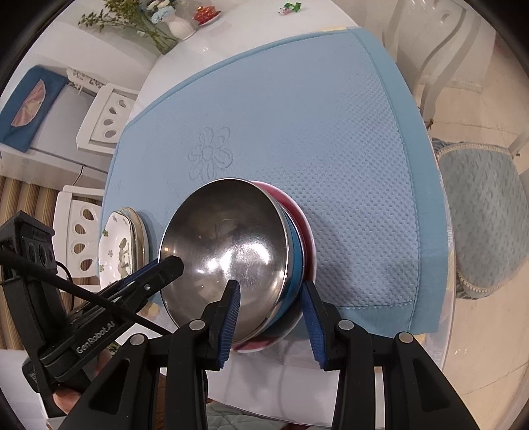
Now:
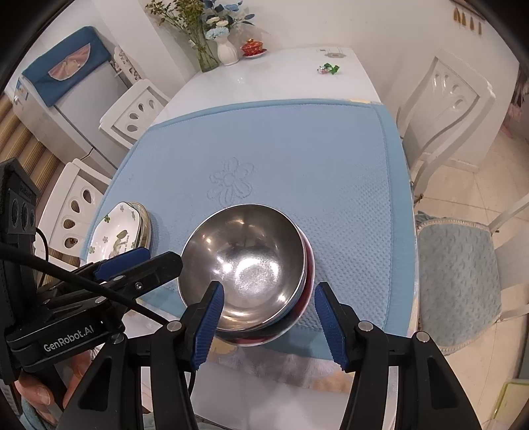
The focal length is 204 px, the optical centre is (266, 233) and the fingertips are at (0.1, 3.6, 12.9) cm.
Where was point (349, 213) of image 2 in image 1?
[352, 155]
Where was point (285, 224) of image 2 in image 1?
[264, 198]
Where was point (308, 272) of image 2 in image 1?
[307, 248]
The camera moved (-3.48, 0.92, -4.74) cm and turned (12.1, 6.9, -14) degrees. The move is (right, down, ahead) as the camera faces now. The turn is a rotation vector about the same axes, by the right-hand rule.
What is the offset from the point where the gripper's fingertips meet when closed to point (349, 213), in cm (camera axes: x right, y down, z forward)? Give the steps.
Same point in image 1: (352, 155)
Lens distortion: too large to triangulate
Depth by eye ≈ 26.4 cm
Right of the camera ≈ 11.5 cm
Down from the camera ≈ -2.8 cm
Offset = (right, down, depth) - fingertips = (11.5, -2.8, 26.4) - (0.1, 3.6, 12.9) = (11.4, -6.4, 13.5) cm
Between the fingers? no
